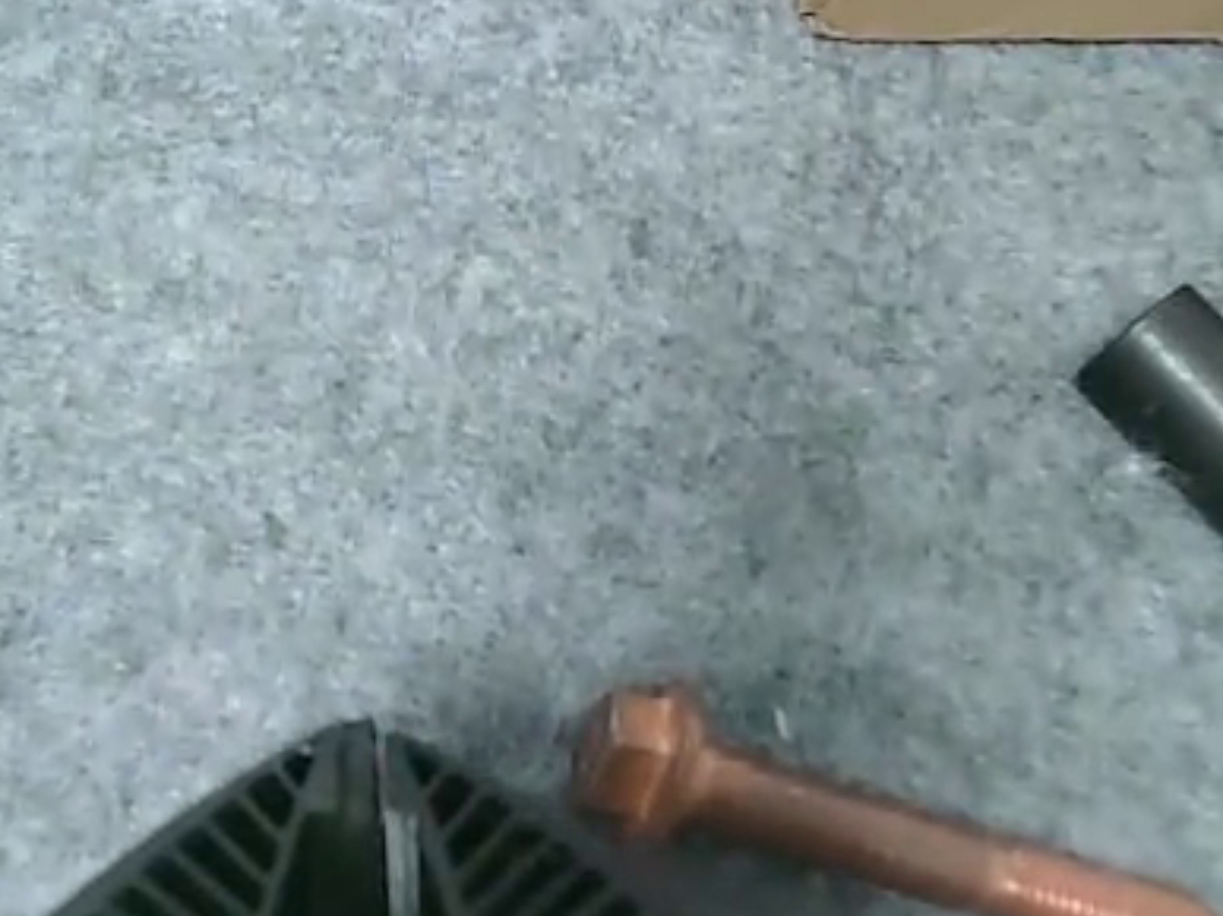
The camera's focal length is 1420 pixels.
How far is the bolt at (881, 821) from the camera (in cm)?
16.1
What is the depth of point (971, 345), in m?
0.193
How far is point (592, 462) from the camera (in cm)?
18.1
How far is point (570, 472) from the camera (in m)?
0.180
